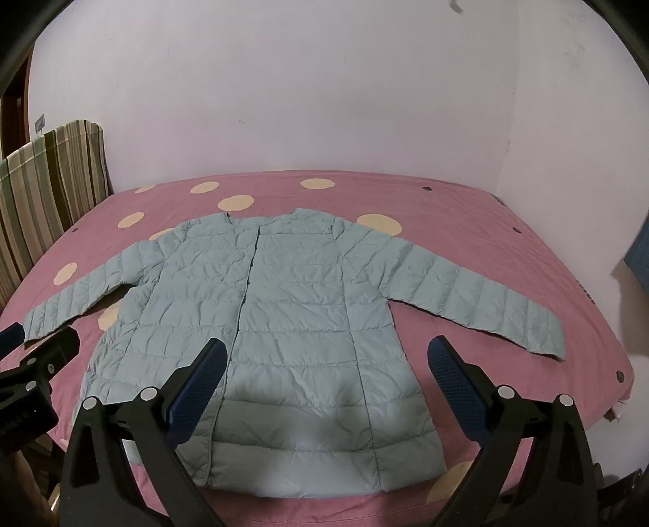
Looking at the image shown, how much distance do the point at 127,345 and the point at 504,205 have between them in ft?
3.633

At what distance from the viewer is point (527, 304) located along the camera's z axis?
1.121ft

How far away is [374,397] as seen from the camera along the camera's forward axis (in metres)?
0.235

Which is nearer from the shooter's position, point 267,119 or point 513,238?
point 513,238

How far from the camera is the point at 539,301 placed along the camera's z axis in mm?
365

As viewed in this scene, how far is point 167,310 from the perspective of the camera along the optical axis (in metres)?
0.312

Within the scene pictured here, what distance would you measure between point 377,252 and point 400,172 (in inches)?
22.09

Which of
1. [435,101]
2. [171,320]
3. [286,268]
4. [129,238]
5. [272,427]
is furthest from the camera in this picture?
[435,101]

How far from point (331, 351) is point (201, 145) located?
89.6 centimetres

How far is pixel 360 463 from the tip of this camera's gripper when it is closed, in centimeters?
15.2

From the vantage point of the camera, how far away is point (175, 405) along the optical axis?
0.061 m

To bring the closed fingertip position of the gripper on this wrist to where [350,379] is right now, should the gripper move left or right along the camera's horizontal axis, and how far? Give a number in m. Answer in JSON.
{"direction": "right", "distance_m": 0.025}

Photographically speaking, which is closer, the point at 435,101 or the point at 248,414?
the point at 248,414

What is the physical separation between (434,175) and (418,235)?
0.462m

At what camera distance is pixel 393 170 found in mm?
833

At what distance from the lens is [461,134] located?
71.3 cm

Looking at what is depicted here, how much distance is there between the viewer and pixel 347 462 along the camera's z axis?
0.179 meters

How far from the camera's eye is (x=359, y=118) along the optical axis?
0.723 m

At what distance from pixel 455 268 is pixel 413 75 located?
0.679 metres

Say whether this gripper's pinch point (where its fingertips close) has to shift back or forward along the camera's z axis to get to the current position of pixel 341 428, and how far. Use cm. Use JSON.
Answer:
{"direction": "forward", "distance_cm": 7.9}

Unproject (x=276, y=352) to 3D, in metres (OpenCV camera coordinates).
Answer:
(-0.058, 0.095, 0.276)

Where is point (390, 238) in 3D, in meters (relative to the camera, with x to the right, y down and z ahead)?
(0.120, -0.060, 0.457)

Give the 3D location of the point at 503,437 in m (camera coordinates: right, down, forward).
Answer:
(0.050, 0.047, 0.045)

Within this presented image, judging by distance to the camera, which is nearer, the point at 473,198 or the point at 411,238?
the point at 411,238

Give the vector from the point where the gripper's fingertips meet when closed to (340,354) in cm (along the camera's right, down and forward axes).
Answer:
(1.5, 6.0, 14.8)

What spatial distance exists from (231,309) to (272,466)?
0.700 ft

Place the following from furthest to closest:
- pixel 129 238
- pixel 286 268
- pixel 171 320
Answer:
pixel 129 238 > pixel 286 268 > pixel 171 320
